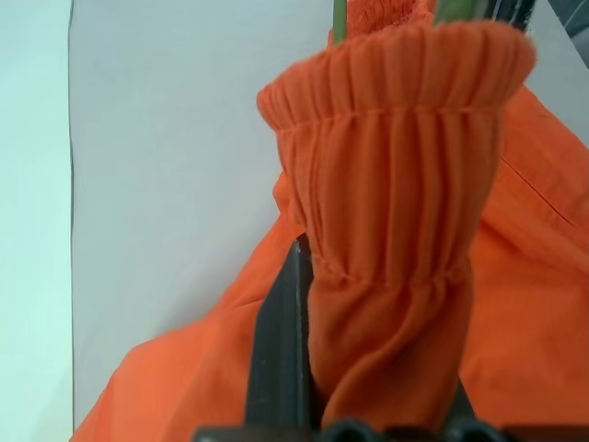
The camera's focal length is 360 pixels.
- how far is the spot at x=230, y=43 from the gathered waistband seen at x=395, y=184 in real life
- 300 mm
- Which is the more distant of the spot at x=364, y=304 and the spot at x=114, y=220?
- the spot at x=114, y=220
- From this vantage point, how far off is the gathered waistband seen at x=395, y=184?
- 71 mm
